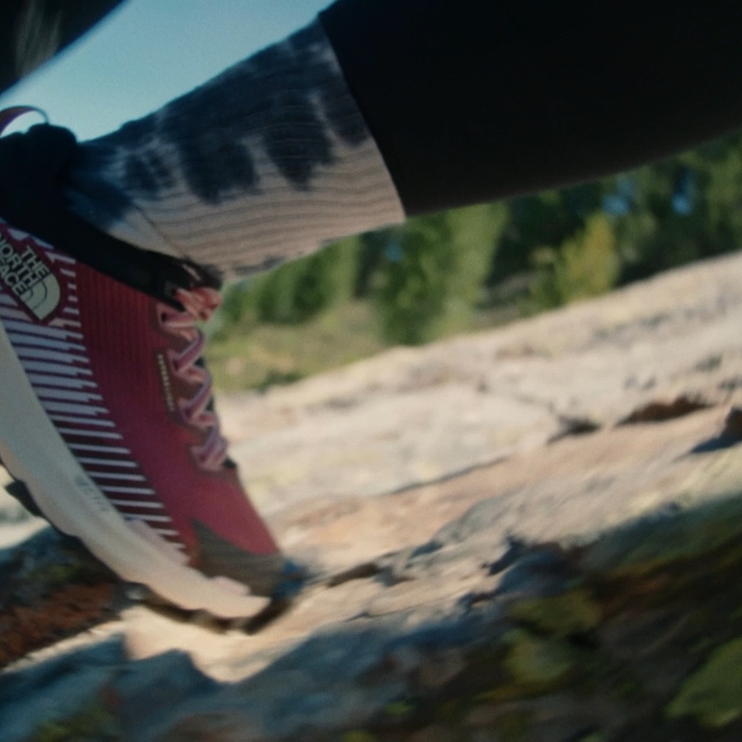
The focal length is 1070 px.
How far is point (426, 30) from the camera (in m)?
0.412
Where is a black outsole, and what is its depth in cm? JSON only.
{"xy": [18, 486], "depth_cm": 48.1}
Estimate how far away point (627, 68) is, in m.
0.410
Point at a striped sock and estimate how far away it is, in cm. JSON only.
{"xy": [242, 166], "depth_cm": 44.3}
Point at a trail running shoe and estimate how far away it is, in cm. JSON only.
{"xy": [62, 360], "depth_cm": 49.3}
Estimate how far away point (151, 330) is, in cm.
51.1
